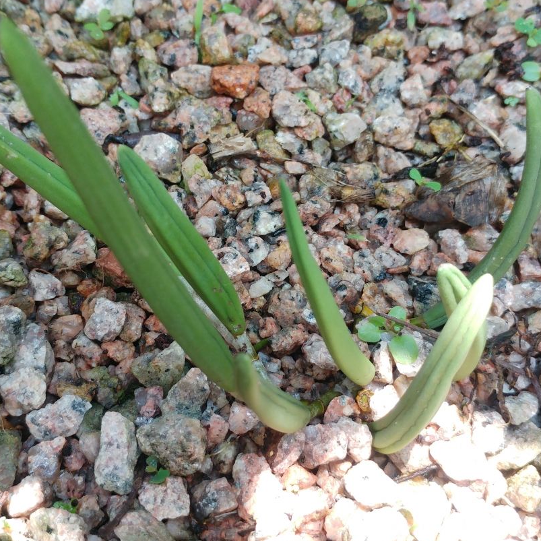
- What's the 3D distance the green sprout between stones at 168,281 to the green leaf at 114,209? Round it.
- 1 in.
